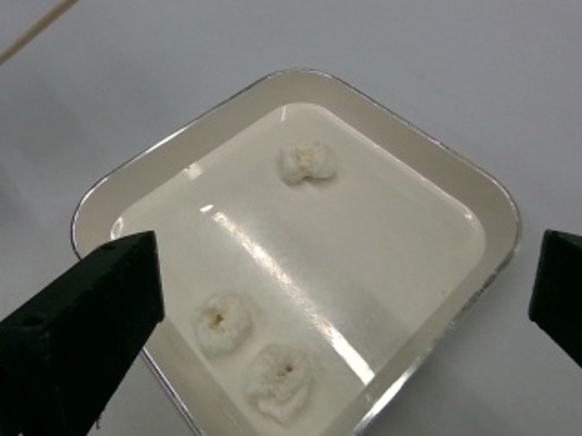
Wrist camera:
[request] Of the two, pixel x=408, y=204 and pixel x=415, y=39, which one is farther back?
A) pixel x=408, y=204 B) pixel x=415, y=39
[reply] B
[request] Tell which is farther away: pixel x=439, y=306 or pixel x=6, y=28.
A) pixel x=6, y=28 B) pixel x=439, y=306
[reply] A
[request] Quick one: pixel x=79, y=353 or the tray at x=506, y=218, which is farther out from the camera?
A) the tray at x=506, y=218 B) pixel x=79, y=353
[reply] A
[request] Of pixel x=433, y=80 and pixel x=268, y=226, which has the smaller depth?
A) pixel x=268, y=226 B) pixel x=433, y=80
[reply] A
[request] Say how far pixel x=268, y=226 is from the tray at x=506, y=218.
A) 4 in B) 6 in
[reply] A
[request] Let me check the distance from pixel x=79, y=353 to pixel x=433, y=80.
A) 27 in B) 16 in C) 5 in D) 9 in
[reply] D
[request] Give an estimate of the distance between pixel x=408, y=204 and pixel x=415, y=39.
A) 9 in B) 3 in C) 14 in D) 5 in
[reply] D
